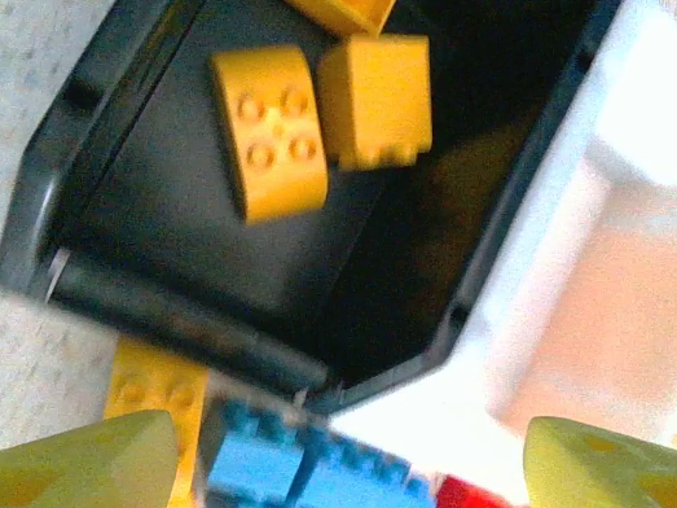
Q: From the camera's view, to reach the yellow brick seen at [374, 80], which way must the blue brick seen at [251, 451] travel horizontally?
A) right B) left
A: A
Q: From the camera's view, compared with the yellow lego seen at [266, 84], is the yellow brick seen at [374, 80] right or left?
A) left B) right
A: B
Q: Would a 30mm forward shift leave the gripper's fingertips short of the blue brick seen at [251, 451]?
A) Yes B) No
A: A
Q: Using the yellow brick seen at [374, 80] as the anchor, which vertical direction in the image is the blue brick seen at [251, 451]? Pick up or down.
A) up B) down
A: B
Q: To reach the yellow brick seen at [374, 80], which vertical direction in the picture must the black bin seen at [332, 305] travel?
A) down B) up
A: B
